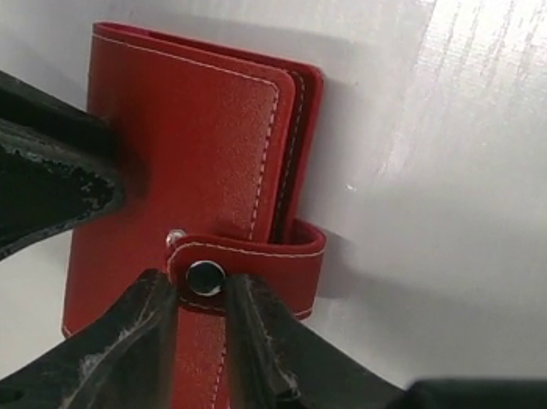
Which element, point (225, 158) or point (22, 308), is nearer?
point (225, 158)

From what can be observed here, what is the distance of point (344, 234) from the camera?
0.166 metres

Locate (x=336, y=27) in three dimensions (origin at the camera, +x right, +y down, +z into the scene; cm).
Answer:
(1.5, -4.4, 15.6)

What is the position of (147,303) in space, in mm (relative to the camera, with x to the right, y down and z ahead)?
(-23, 19, 113)

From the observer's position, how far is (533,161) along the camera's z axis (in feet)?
0.462

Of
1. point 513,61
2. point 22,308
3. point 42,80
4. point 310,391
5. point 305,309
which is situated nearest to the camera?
point 310,391

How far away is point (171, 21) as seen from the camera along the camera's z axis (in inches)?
7.03

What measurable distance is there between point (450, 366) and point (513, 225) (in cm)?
4.0

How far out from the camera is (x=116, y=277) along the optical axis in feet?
0.603

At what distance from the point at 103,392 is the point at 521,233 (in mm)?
106

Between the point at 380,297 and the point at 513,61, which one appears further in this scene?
the point at 380,297

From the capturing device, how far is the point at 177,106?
160 mm

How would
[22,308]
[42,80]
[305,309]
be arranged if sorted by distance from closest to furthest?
1. [305,309]
2. [42,80]
3. [22,308]

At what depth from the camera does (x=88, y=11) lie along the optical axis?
193mm

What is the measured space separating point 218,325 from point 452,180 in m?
0.069

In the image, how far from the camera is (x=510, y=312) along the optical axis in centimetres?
15.0

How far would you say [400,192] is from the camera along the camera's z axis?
156 millimetres

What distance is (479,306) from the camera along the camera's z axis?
0.501 ft

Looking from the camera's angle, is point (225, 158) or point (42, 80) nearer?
point (225, 158)

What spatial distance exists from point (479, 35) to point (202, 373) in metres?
0.108

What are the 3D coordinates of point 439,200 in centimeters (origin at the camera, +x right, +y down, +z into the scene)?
(3.9, -0.1, 15.2)

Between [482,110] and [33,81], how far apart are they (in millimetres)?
149
